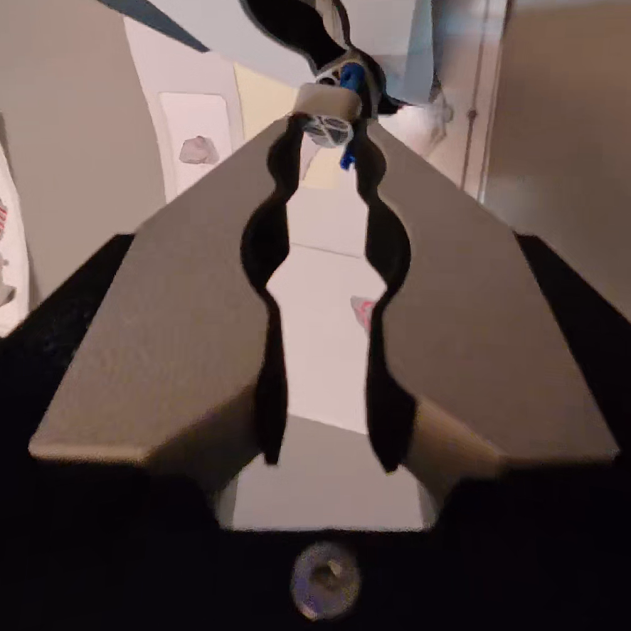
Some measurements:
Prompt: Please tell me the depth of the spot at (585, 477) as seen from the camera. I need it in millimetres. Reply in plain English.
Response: The z-distance from the camera to the spot at (585, 477) is 67 millimetres.

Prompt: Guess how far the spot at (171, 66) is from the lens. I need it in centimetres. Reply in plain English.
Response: Looking through the camera, the spot at (171, 66) is about 20.2 centimetres away.

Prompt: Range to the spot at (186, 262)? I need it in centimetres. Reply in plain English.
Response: The spot at (186, 262) has a depth from the camera of 9.1 centimetres.

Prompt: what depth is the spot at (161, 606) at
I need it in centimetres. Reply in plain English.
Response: Along the camera's viewing axis, the spot at (161, 606) is 5.6 centimetres out.

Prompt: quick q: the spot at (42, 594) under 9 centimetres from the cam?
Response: yes

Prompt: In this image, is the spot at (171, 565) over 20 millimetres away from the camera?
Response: yes

